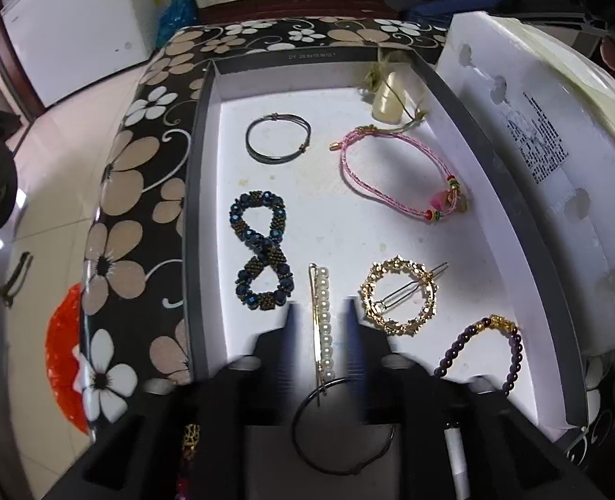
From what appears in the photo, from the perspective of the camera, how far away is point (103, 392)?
0.115 meters

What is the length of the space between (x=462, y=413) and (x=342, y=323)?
0.243 ft

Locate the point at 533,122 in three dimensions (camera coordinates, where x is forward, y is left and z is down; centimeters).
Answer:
(12.7, -14.7, -8.3)

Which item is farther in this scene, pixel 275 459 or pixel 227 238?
pixel 227 238

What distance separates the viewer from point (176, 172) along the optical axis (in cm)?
17.5

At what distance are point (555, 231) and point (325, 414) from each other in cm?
17.6

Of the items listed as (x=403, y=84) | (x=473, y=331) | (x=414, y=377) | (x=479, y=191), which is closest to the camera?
(x=414, y=377)

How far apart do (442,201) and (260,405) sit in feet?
0.485

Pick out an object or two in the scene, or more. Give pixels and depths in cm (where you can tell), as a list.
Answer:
- gold wreath clip (399, 300): 13.2 cm
- thin metal bangle (277, 138)
- shallow grey-rimmed tray (195, 221): 12.3 cm
- purple bead bracelet (502, 344)
- blue beaded figure-eight (264, 252): 14.2 cm
- pink cord bracelet (396, 175)

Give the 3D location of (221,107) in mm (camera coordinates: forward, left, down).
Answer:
(197, 70, -112)

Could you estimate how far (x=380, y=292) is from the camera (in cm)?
13.7

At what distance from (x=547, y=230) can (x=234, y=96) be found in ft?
0.829

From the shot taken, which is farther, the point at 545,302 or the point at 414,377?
the point at 545,302

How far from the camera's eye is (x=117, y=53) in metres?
0.909

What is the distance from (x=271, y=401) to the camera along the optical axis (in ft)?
0.236

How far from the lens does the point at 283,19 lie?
0.946 ft

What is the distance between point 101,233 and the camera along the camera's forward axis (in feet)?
0.507

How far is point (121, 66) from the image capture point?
990 mm
